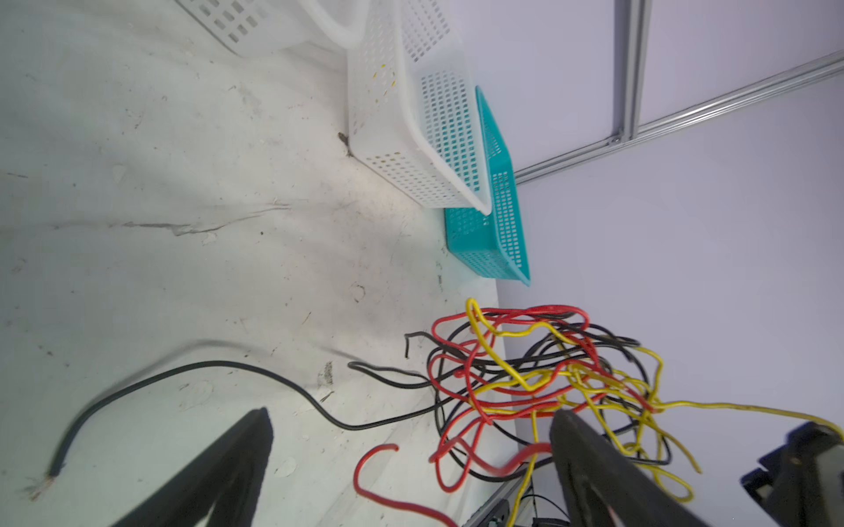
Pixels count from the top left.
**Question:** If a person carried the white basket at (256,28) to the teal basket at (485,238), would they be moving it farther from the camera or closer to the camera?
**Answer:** farther

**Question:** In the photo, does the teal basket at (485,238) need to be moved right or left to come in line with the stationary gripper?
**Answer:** left

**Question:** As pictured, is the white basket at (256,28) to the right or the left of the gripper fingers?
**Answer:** left

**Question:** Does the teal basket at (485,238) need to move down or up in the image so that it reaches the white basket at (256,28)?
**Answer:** up

